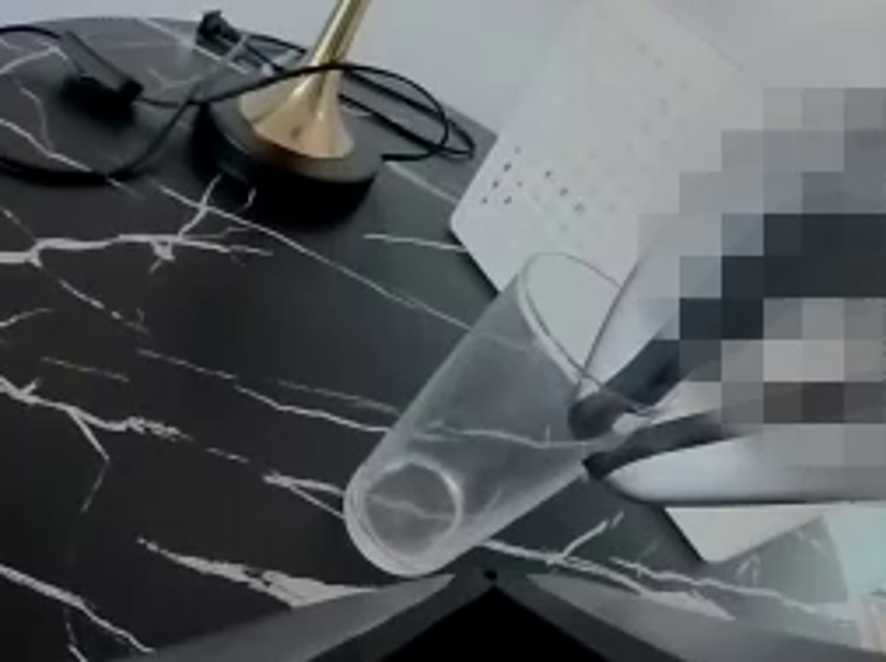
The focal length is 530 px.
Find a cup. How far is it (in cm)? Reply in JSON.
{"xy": [478, 450], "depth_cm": 14.9}
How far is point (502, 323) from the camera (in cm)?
14.0
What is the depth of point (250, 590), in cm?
16.4
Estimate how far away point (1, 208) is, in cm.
19.7
